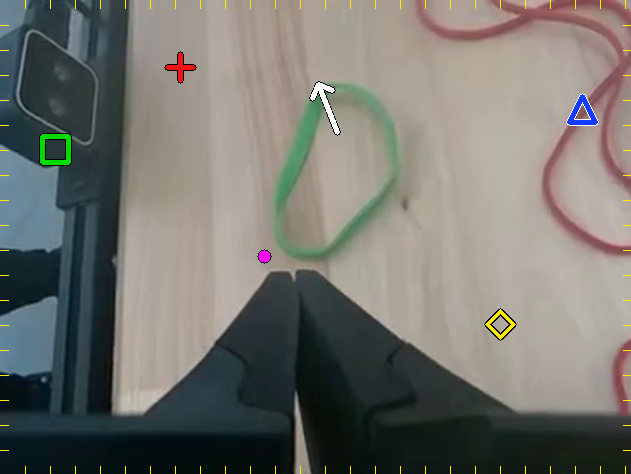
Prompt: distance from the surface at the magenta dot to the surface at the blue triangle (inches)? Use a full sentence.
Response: The distance from the surface at the magenta dot to the surface at the blue triangle is 4.6 inches.

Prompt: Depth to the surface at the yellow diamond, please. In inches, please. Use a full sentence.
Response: The distance from the camera to the surface at the yellow diamond is 7.2 inches.

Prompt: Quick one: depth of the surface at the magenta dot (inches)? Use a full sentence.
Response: In camera coordinates, the surface at the magenta dot has a depth of 8.5 inches.

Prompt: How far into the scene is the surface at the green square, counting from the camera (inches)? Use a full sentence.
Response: Seen from the camera, the surface at the green square lies at a depth of 9.2 inches.

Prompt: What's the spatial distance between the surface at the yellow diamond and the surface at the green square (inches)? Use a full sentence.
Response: The Euclidean distance from the surface at the yellow diamond to the surface at the green square measures 7.3 inches.

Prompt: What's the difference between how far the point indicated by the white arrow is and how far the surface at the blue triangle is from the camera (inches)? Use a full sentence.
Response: Depth-wise, the point indicated by the white arrow exceeds the surface at the blue triangle by 1.5 inches.

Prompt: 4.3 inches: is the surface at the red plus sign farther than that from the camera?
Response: Yes

